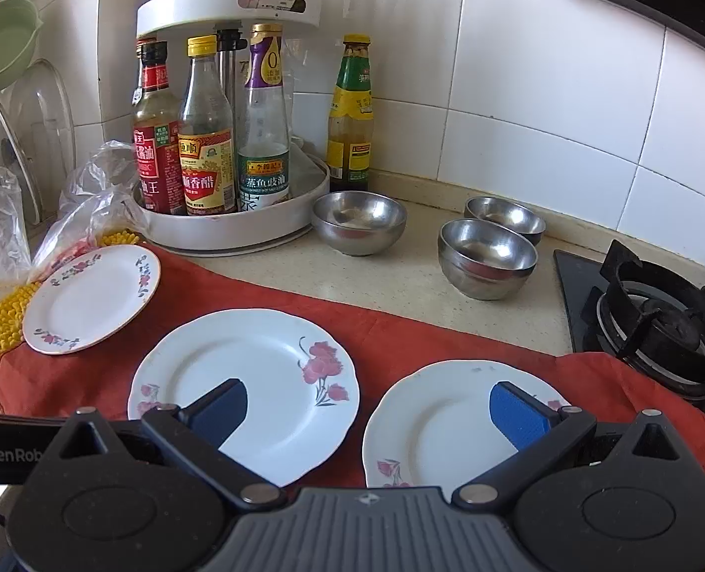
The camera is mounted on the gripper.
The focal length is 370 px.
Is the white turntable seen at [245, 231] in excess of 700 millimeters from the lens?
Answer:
No
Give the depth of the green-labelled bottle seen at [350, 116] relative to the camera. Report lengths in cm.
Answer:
49.0
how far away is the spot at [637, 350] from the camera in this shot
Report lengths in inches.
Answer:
11.4
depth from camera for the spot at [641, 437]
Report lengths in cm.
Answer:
6.1
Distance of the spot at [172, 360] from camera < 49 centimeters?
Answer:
Yes
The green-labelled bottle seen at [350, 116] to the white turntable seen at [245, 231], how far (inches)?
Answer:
9.0
